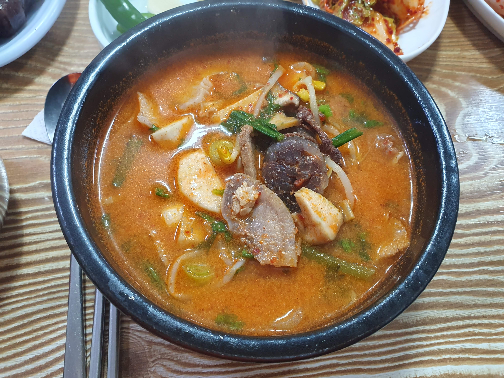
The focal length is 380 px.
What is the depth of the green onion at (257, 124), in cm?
18.7
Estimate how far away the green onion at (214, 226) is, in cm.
17.7
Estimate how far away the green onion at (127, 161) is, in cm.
18.1
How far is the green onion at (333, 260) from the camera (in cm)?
16.8
